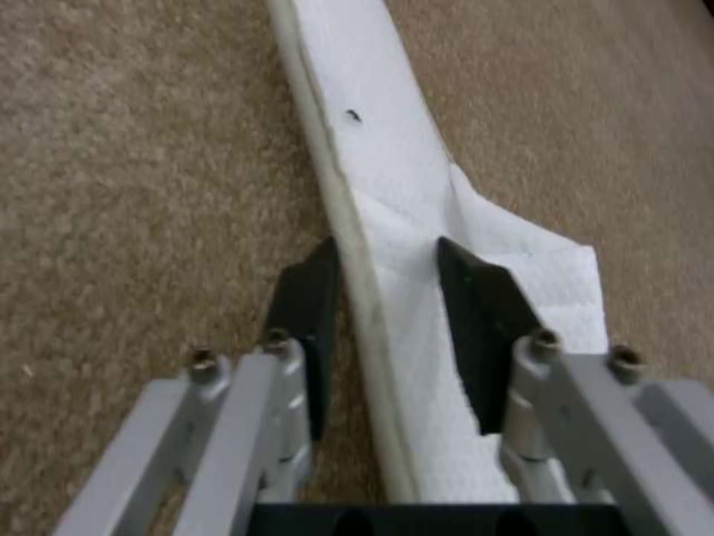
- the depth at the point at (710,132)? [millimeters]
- 521 millimeters
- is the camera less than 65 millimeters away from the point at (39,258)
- no
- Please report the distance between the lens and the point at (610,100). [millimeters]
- 344 millimeters
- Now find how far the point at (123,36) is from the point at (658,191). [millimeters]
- 424 millimeters
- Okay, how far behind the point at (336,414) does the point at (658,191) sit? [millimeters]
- 208 millimeters
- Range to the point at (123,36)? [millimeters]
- 122 millimeters
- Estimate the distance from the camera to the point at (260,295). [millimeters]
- 122 millimeters
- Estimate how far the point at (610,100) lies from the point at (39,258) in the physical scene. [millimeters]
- 431 millimeters
